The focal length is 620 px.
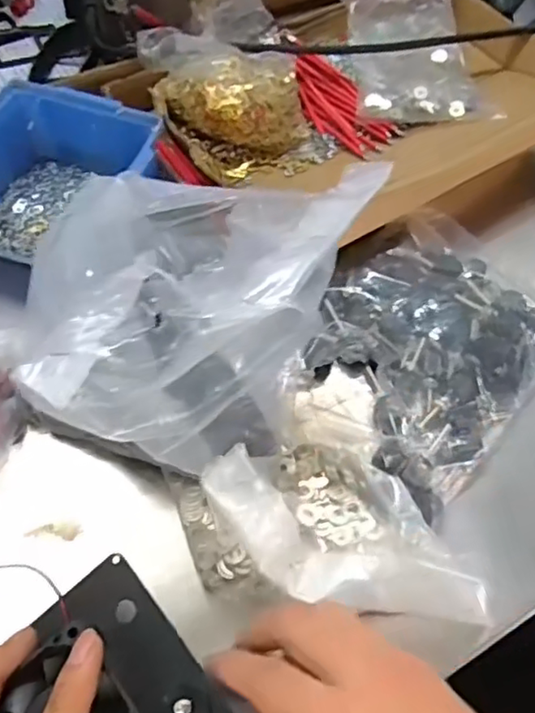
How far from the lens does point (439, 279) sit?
416 millimetres

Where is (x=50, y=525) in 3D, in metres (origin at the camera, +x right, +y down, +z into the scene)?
(-0.117, 0.091, 0.341)

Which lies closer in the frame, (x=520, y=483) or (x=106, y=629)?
(x=106, y=629)

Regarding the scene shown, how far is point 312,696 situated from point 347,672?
0.017m

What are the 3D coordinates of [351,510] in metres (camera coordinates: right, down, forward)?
(0.046, 0.084, 0.344)

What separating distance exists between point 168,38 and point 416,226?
0.246 metres

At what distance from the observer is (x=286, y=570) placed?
0.303m

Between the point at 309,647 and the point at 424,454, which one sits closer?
the point at 309,647

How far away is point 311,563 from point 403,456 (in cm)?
7.9

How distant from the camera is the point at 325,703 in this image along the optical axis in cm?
23.9

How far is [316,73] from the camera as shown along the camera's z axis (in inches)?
20.37

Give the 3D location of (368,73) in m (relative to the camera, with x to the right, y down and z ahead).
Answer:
(0.084, -0.237, 0.514)

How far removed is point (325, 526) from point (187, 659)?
98 mm

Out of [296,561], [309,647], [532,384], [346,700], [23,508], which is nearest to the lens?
[346,700]

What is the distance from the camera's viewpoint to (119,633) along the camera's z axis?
288 mm

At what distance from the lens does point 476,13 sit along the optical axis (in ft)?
1.879

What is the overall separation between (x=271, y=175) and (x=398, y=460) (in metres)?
0.251

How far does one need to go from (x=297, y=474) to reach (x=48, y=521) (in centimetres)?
13.9

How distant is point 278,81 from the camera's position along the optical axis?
18.82 inches

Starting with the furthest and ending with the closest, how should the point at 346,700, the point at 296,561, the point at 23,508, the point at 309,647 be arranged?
1. the point at 23,508
2. the point at 296,561
3. the point at 309,647
4. the point at 346,700

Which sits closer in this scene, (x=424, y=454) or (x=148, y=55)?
(x=424, y=454)

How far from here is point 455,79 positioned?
534mm

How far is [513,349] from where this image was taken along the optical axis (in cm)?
38.5
